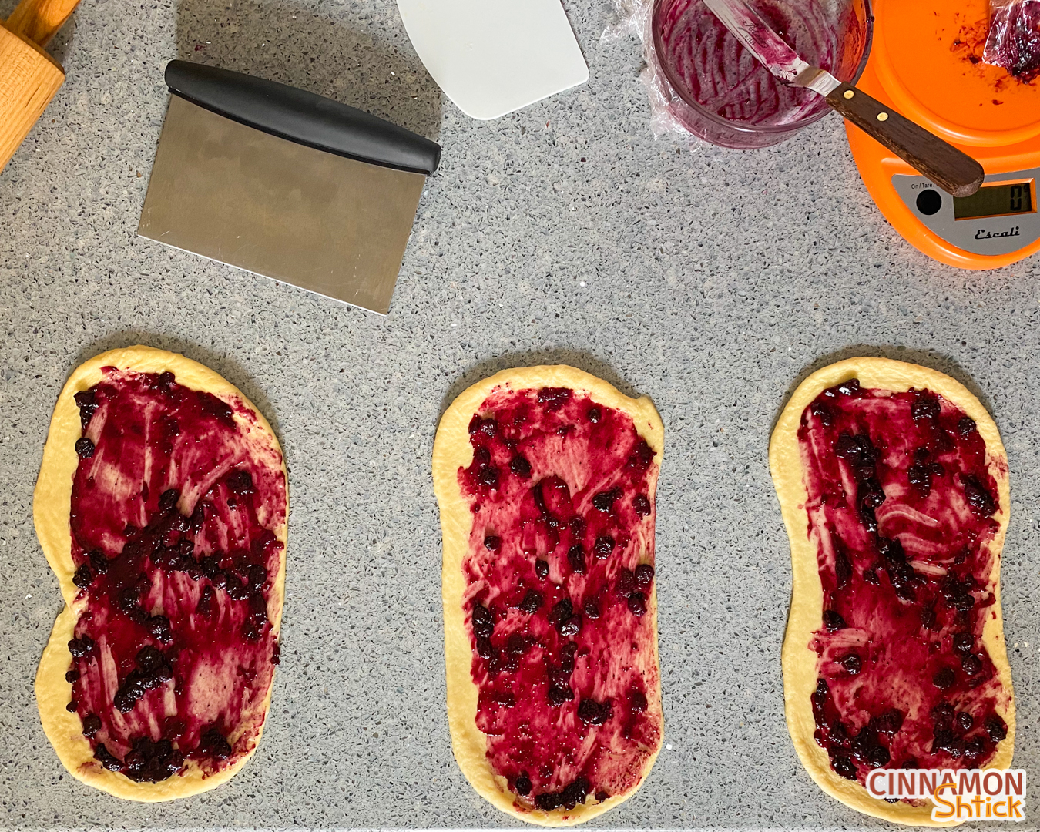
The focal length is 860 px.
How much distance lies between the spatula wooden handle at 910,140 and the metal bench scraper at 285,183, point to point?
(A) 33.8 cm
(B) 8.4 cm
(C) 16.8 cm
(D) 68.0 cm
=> A
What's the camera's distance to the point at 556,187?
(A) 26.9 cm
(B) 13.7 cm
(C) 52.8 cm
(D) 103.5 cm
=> C
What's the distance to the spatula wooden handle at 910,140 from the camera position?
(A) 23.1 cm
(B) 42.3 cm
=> B
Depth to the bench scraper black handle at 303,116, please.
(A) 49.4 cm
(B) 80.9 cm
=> A
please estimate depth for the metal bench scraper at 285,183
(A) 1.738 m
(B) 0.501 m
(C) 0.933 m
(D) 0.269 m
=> B
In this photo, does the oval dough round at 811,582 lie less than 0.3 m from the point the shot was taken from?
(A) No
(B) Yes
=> A
